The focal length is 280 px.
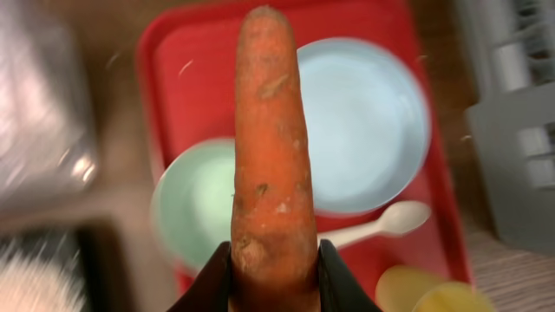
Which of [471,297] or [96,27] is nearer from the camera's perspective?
[471,297]

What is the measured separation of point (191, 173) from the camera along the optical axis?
276 mm

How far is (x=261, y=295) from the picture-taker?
67 mm

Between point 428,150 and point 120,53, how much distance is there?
1.164 feet

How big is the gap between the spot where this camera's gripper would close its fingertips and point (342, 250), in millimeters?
227

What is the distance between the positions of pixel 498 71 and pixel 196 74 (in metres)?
0.310

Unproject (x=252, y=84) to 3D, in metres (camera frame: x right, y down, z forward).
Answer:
(-0.007, -0.020, 0.079)

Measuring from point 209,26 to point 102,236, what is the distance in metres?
0.251

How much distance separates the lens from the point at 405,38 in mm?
316

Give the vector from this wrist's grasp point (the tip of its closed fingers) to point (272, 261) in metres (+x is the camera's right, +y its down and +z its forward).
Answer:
(0.000, -0.009, -0.029)

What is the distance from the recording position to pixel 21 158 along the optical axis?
246 millimetres

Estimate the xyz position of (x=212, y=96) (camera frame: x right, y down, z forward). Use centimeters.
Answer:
(-7.2, -6.5, 30.5)

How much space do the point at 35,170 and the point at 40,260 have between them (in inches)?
3.58

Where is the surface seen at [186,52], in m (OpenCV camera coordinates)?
(-0.100, -0.114, 0.306)

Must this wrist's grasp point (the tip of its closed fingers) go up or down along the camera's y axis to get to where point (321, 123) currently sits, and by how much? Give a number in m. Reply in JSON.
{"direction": "up", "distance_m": 0.070}

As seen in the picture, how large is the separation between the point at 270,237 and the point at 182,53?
29.0cm

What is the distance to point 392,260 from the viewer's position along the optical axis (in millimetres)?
304

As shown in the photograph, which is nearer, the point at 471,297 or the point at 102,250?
the point at 471,297

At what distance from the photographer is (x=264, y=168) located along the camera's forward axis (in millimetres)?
74

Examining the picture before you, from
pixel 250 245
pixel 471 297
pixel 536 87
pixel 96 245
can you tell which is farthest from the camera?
pixel 96 245

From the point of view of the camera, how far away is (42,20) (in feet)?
0.875

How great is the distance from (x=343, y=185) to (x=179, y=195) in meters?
0.169

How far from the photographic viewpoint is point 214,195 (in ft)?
0.966

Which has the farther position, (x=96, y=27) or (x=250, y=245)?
(x=96, y=27)

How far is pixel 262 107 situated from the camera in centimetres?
7.7

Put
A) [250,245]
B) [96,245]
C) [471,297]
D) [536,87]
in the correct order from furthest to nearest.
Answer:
[96,245], [536,87], [471,297], [250,245]

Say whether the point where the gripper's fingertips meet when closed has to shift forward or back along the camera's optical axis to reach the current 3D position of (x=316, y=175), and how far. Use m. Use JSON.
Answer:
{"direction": "forward", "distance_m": 0.207}
